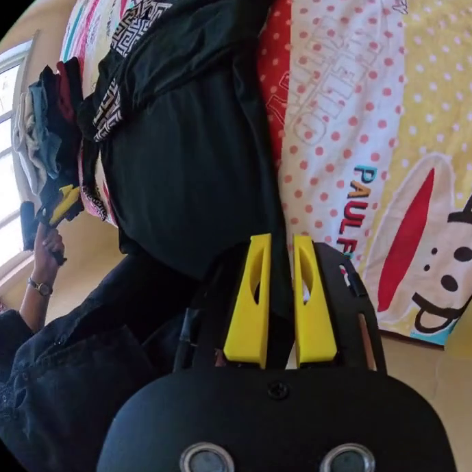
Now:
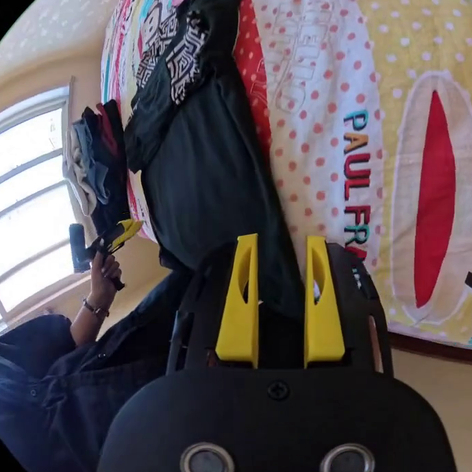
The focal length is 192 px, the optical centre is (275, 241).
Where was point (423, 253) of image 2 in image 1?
[386, 276]
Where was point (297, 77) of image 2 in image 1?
[321, 108]
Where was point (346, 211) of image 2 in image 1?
[338, 241]
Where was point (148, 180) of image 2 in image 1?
[113, 159]
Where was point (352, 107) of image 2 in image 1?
[365, 161]
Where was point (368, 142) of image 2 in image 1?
[369, 194]
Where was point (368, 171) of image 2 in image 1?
[362, 216]
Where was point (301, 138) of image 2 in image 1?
[311, 171]
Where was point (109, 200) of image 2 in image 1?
[59, 175]
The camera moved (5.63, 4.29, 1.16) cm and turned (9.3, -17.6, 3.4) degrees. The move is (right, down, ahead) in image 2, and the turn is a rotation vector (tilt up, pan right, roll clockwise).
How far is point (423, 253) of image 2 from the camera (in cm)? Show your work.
Same point in image 1: (386, 276)
Lens distortion: too large to triangulate
Depth: about 10.9 cm
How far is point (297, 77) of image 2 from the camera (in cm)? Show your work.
Same point in image 1: (321, 108)
Lens distortion: too large to triangulate
Depth: about 12.1 cm
